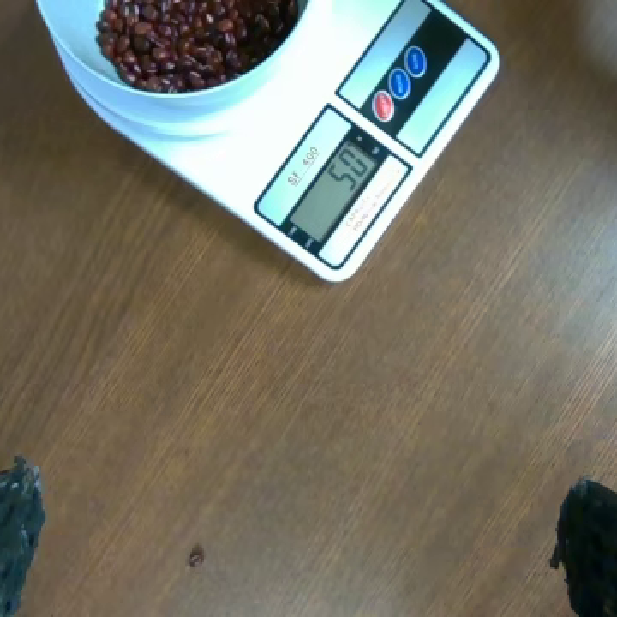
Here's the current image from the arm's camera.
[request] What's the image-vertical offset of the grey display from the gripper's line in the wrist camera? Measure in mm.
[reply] up: 10 mm
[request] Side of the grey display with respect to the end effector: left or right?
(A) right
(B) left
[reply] A
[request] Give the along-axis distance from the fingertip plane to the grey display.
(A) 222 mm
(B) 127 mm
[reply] A
